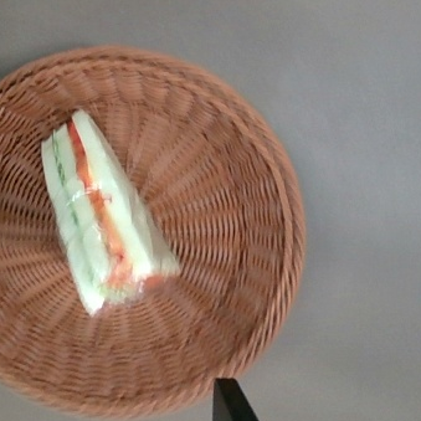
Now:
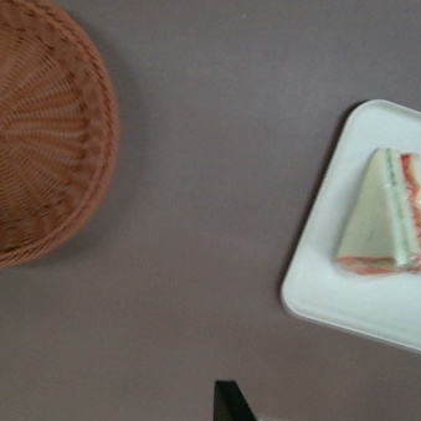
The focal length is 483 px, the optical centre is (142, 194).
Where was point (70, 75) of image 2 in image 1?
[234, 186]
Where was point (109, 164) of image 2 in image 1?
[279, 319]
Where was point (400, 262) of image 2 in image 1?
out of view
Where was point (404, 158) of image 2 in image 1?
out of view
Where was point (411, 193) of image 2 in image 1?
out of view
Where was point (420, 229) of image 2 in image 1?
out of view
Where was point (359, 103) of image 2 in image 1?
out of view
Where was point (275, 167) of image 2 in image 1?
out of view
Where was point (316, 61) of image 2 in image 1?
out of view
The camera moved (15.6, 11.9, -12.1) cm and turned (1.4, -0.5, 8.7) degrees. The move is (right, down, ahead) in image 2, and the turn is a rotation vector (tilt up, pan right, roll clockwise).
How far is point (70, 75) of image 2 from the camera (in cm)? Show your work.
Same point in image 1: (234, 186)
Lens distortion: small
With the camera's turn undone = (234, 186) rotated by (-1.4, 0.5, -8.7) degrees = (237, 184)
Disparity in x = 237 - 70 = 167 px
Pixels from centre = 237 - 142 = 95 px
Depth = (focal length · move right - pixels from centre · move ahead) / disparity = (483 · 15.6 - 95 · (-12.1)) / 167 = (7534.8 - (-1149.5)) / 167 = 8684.3 / 167 = 52.0 cm
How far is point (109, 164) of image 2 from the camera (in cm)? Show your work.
Same point in image 1: (279, 319)
Lens distortion: small
With the camera's turn undone = (279, 319) rotated by (-1.4, 0.5, -8.7) degrees = (303, 309)
Disparity in x = 303 - 109 = 194 px
Pixels from centre = 303 - 142 = 161 px
Depth = (focal length · move right - pixels from centre · move ahead) / disparity = (483 · 15.6 - 161 · (-12.1)) / 194 = (7534.8 - (-1948.1)) / 194 = 9482.9 / 194 = 48.9 cm
